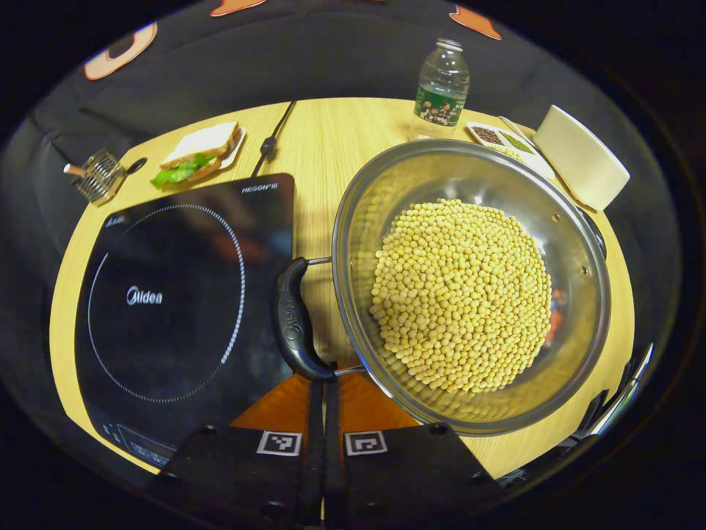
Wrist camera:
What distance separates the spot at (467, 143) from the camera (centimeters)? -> Roughly 17cm.
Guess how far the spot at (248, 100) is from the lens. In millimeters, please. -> Roughly 361mm.
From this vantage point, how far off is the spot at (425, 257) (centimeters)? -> Roughly 18cm.
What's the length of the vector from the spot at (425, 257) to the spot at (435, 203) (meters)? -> Roughly 0.07m.
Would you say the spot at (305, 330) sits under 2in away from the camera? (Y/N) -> N.
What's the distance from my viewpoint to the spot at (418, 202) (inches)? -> Roughly 8in.
